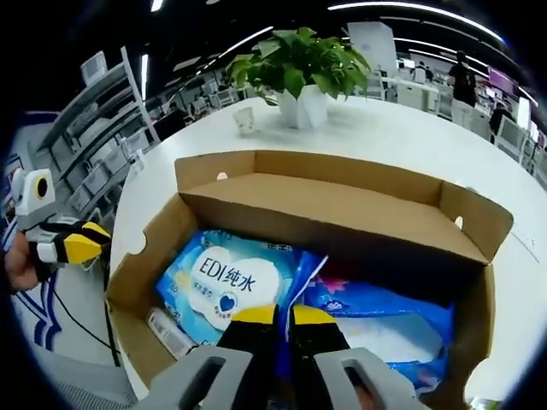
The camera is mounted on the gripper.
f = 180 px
- What's the depth of the spot at pixel [384, 102] in this frame in cm? Round it.
- about 64 centimeters
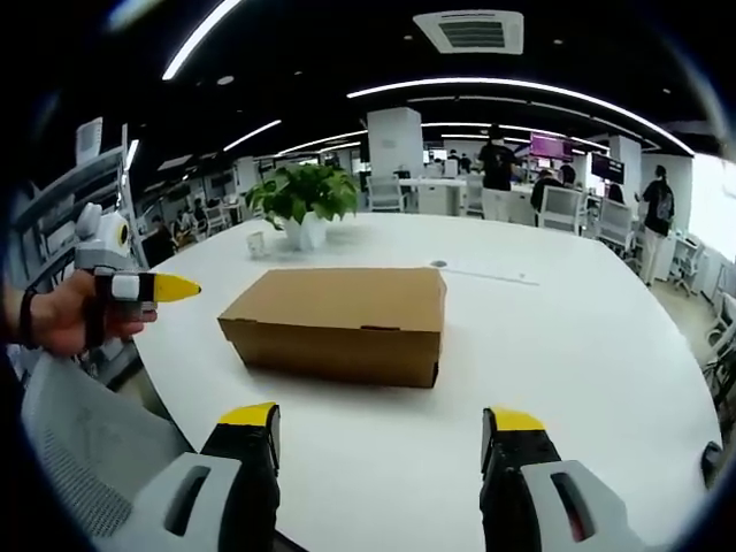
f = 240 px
- What's the depth of the spot at pixel [322, 406] in this frame in cm? Round it.
- about 26 centimeters
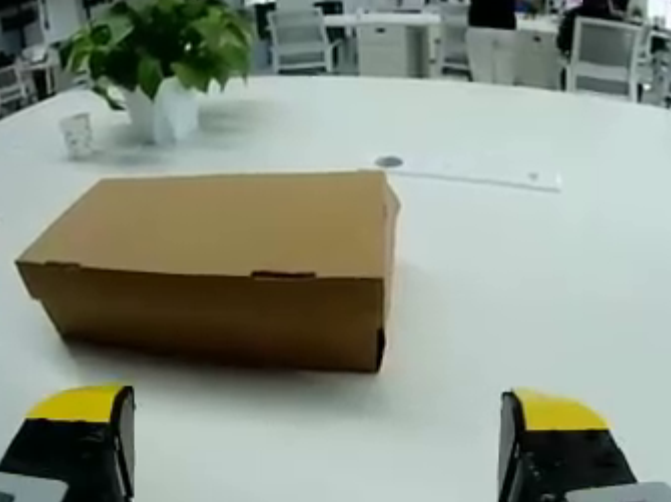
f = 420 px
- What's the depth of the spot at pixel [179, 67] in this frame in cm? Round it.
- about 63 centimeters
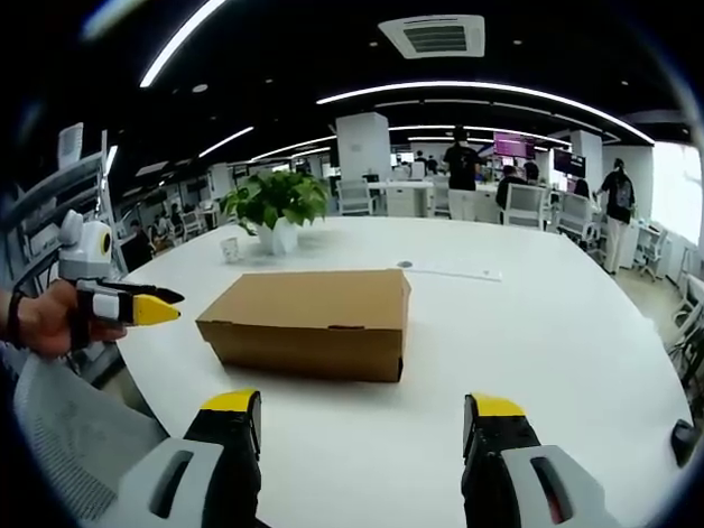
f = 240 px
- What's the depth of the spot at pixel [411, 191] in this frame in cm? Round it.
- about 310 centimeters
